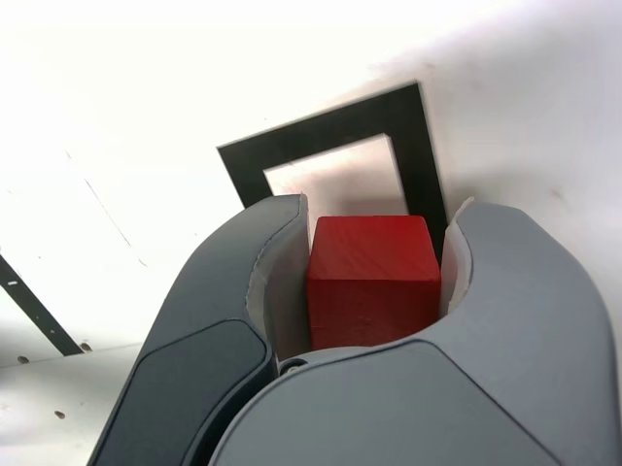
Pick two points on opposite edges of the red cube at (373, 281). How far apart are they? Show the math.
True size ≈ 3.8 cm
Opposite edges: (307, 283), (439, 281)
Size in pixels = √((439 - 307)² + (283 - 281)²) = 132 px
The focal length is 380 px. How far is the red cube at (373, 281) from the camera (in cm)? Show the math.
Distance from the camera = focal length · true size / size in pixels = 380 · 3.8 / 132 = 10.9 cm
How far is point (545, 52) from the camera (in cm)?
14.7
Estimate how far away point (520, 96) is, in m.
0.15
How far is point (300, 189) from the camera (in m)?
0.19
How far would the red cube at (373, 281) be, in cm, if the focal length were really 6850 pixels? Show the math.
Distance from the camera = focal length · true size / size in pixels = 6850 · 3.8 / 132 = 197.2 cm
